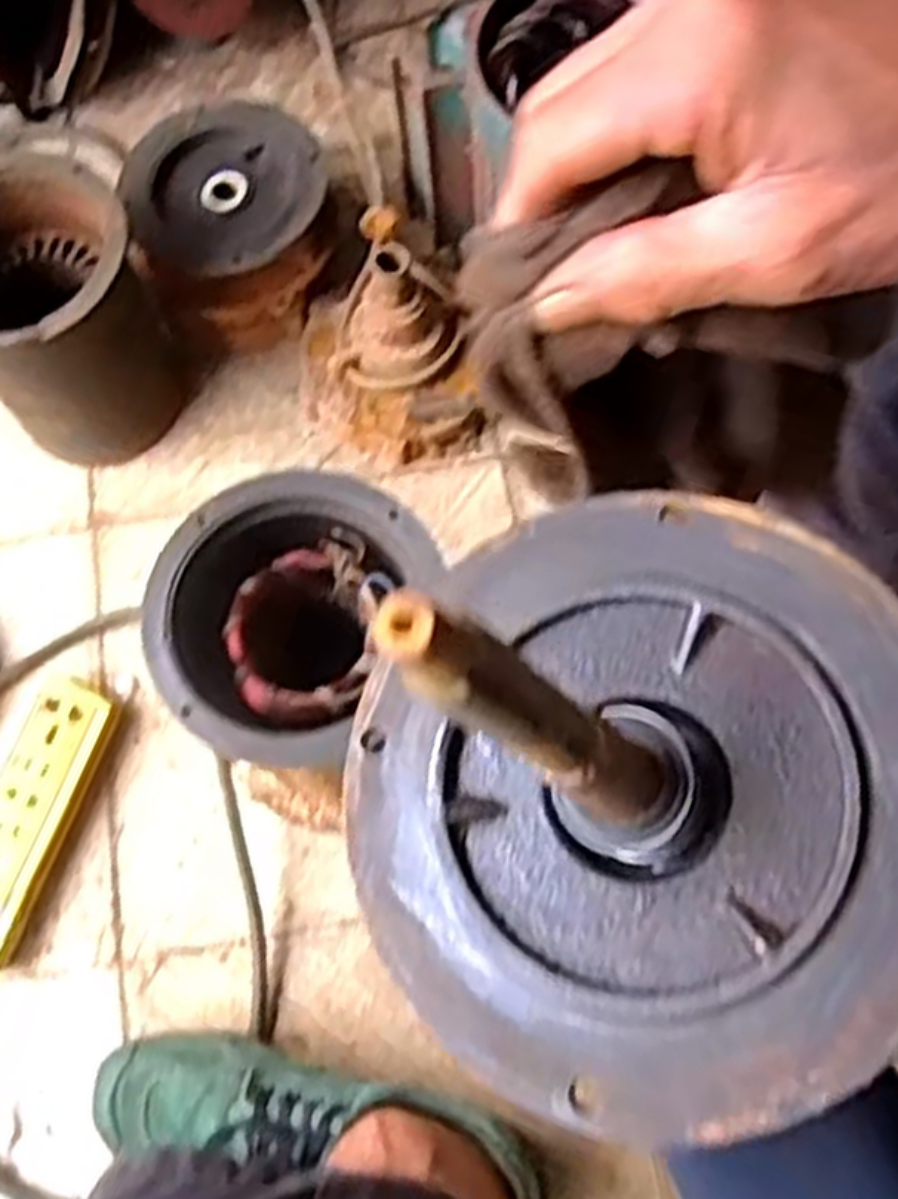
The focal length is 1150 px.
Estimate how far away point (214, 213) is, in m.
0.777
